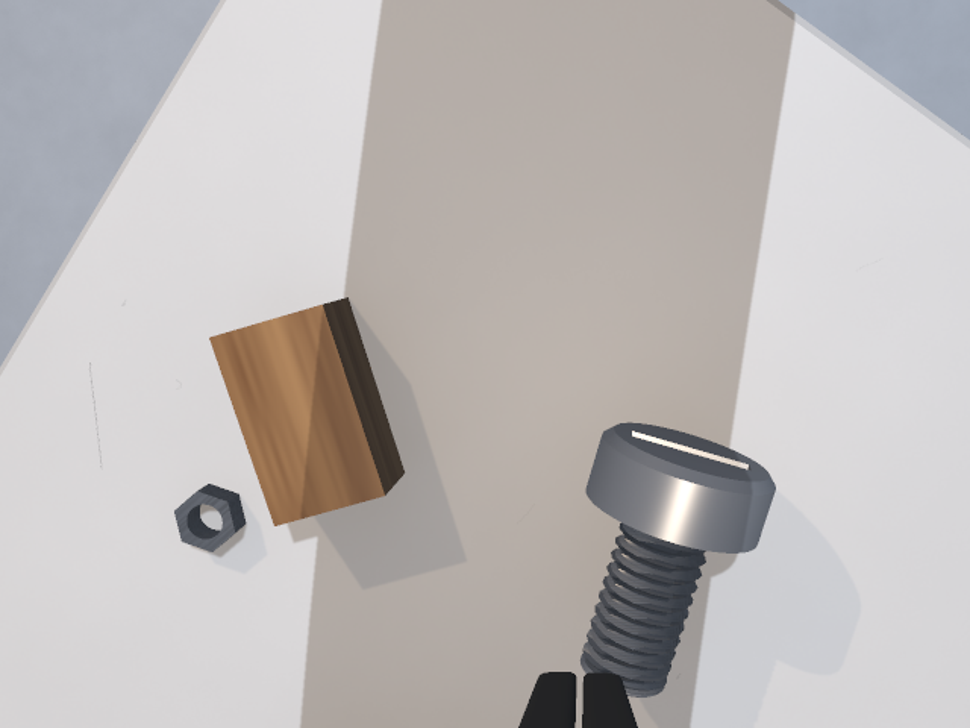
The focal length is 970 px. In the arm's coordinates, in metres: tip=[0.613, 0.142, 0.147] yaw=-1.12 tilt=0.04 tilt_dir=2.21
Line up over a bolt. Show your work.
Bolt: at (650, 571)
Where the gripper would land: (595, 525)
Gap right in the image ≈ 0.012 m
Gap up in the image ≈ 0.000 m
Image right, in the arm's axes = (cos(yaw), sin(yaw)) = (cos(-1.12), sin(-1.12)) = (0.436, -0.900)
Image up, in the arm's axes = (-sin(yaw), cos(yaw)) = (0.900, 0.436)
Move = gap right * image right + gap up * image up = 0.012 * (0.436, -0.900) + 0.000 * (0.900, 0.436) = (0.005, -0.011) m
Goal = tip + move = (0.613, 0.142) + (0.005, -0.011) = (0.618, 0.131) m
Distance to move = sqrt(0.005^2 + (-0.011)^2) = 0.012 m
Lined up before the move (within 0.02 m)? 0.012 < 0.02, so yes
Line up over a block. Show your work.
Block: at (309, 411)
Where the gripper would land: (595, 525)
Gap right in the image ≈ -0.061 m
Gap up in the image ≈ 0.030 m
Image right, in the arm's axes = (cos(yaw), sin(yaw)) = (cos(-1.12), sin(-1.12)) = (0.436, -0.900)
Image up, in the arm's axes = (-sin(yaw), cos(yaw)) = (0.900, 0.436)
Move = gap right * image right + gap up * image up = -0.061 * (0.436, -0.900) + 0.030 * (0.900, 0.436) = (0.000, 0.068) m
Goal = tip + move = (0.613, 0.142) + (0.000, 0.068) = (0.613, 0.210) m
Distance to move = sqrt(0.000^2 + 0.068^2) = 0.068 m
Lined up before the move (within 0.02 m)? 0.068 >= 0.02, so no
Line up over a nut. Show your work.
Nut: at (194, 524)
Where the gripper would land: (595, 525)
Gap right in the image ≈ -0.093 m
Gap up in the image ≈ -0.002 m
Image right, in the arm's axes = (cos(yaw), sin(yaw)) = (cos(-1.12), sin(-1.12)) = (0.436, -0.900)
Image up, in the arm's axes = (-sin(yaw), cos(yaw)) = (0.900, 0.436)
Move = gap right * image right + gap up * image up = -0.093 * (0.436, -0.900) + (-0.002) * (0.900, 0.436) = (-0.042, 0.083) m
Goal = tip + move = (0.613, 0.142) + (-0.042, 0.083) = (0.571, 0.225) m
Distance to move = sqrt((-0.042)^2 + 0.083^2) = 0.093 m
Lined up before the move (within 0.02 m)? 0.093 >= 0.02, so no
